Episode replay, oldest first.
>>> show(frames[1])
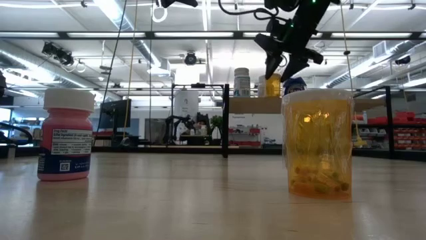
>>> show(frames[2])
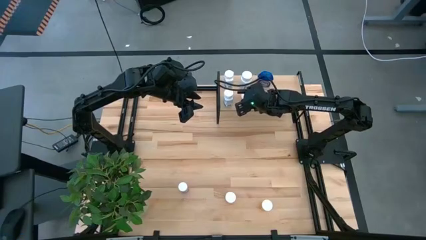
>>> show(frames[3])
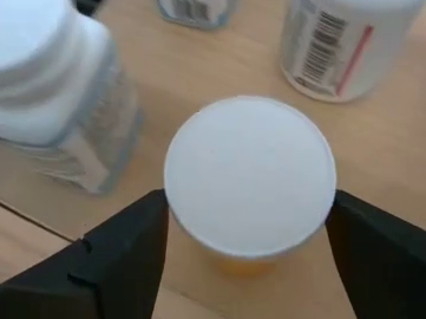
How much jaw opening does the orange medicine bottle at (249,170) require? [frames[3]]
4.4 centimetres
